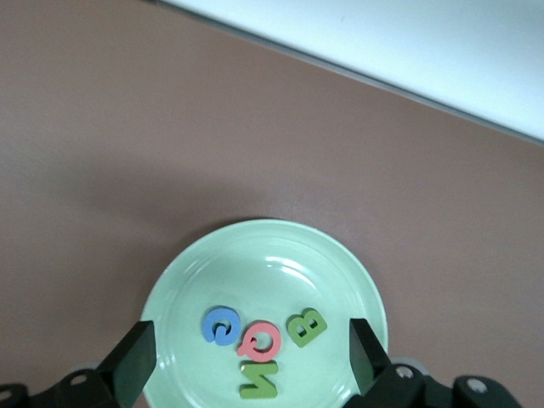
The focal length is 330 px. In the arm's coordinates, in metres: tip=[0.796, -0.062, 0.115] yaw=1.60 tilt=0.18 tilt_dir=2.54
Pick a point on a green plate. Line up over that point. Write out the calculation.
Green plate: at (263, 255)
Spot straight below the gripper: (245, 281)
Offset right in the picture ≈ 0.016 m
Offset up in the picture ≈ 0.022 m
Picture right, in the arm's axes = (cos(yaw), sin(yaw)) = (cos(1.60), sin(1.60)) = (-0.029, 1.000)
Picture up, in the arm's axes = (-sin(yaw), cos(yaw)) = (-1.000, -0.029)
Move = offset right * picture right + offset up * picture up = 0.016 * (-0.029, 1.000) + 0.022 * (-1.000, -0.029) = (-0.022, 0.015) m
Target = tip + move = (0.796, -0.062) + (-0.022, 0.015) = (0.774, -0.047) m
Distance to move = sqrt((-0.022)^2 + 0.015^2) = 0.027 m
Lined up to begin with (within 0.02 m)? 0.027 >= 0.02, so no
